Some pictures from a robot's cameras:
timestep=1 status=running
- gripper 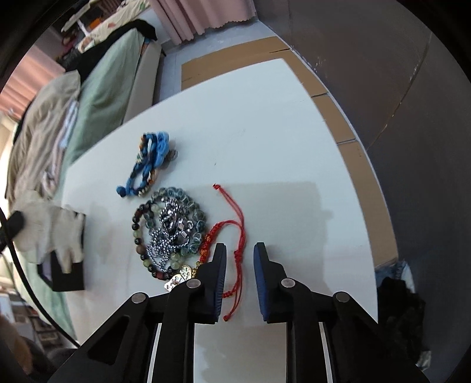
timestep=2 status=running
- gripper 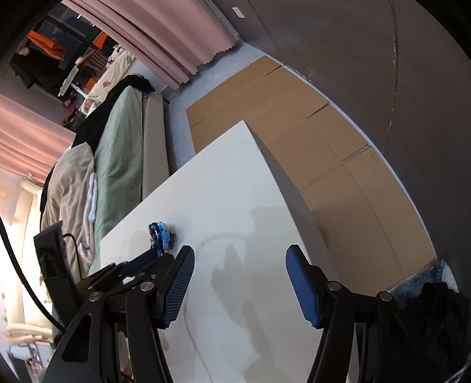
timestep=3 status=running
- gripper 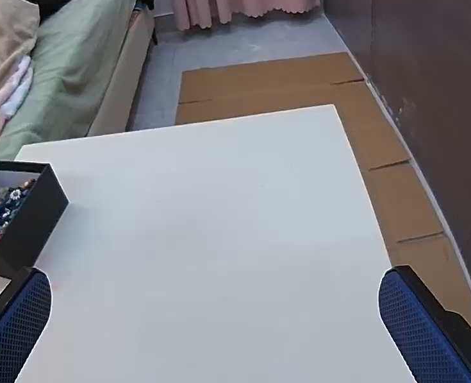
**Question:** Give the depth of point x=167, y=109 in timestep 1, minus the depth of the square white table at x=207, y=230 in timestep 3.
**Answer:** -17.9 cm

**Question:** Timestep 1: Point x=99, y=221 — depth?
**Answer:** 18.7 cm

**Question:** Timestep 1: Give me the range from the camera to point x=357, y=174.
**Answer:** 52.8 cm

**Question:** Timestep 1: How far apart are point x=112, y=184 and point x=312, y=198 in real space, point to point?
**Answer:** 22.9 cm

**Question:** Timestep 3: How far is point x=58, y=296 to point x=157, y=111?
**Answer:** 109.9 cm

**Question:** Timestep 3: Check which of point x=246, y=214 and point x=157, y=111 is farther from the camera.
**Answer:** point x=157, y=111

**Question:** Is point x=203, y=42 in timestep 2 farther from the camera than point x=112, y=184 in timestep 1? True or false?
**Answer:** true

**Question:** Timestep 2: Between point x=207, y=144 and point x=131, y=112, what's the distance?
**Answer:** 46.3 cm

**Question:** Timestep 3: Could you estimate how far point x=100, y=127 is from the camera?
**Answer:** 90.1 cm

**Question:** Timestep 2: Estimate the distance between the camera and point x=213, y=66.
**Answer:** 132.4 cm

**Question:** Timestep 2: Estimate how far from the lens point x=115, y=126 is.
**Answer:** 70.6 cm

